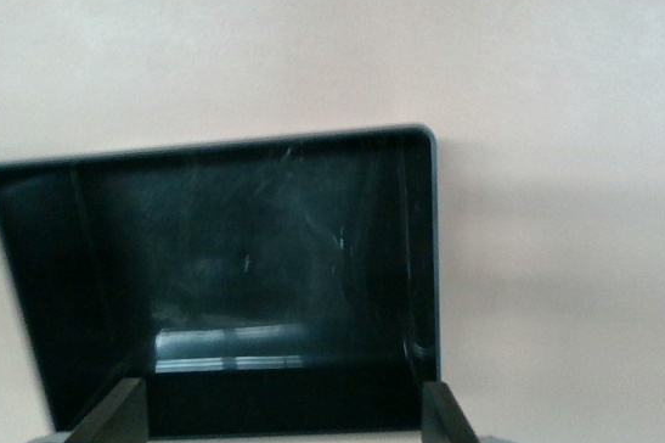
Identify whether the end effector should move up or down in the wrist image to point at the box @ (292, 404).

Camera frame says down.

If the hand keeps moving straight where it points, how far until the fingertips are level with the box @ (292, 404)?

Estimated 22.5 centimeters.

